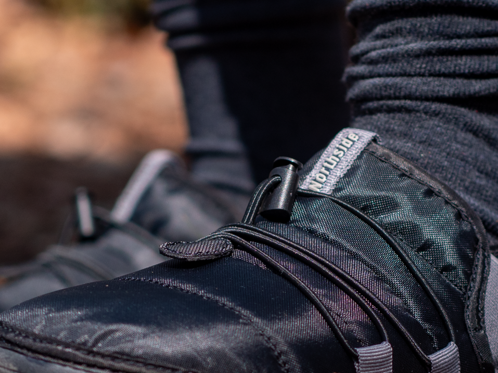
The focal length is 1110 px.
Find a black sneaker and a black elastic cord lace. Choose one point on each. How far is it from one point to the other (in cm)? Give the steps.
Black sneaker: at (306, 319), depth ≈ 46.7 cm
Black elastic cord lace: at (330, 270), depth ≈ 47.9 cm
Gap in the image plane ≈ 2.3 cm
Depth gap = 47.9 - 46.7 = 1.2 cm
Total distance = sqrt(gap in the image plane^2 + depth gap^2) = sqrt(2.3^2 + 1.2^2) = 2.6 cm
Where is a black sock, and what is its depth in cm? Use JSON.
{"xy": [463, 64], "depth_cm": 50.7}
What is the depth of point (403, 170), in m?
0.506
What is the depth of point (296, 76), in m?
0.691
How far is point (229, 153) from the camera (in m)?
0.699
